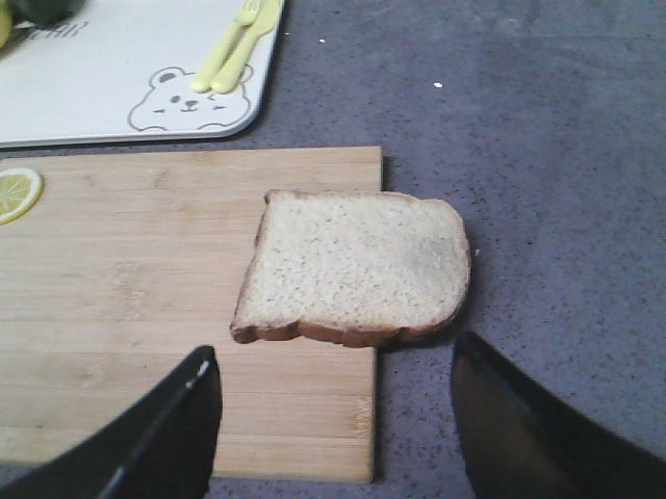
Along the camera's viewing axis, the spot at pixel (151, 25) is 22.6 inches out.
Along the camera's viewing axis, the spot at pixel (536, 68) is 18.0 inches out.
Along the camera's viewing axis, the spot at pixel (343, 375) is 11.6 inches out.
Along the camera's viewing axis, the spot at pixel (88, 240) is 14.9 inches out.
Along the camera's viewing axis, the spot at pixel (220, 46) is 20.4 inches out.
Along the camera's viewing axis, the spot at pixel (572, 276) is 13.0 inches out.
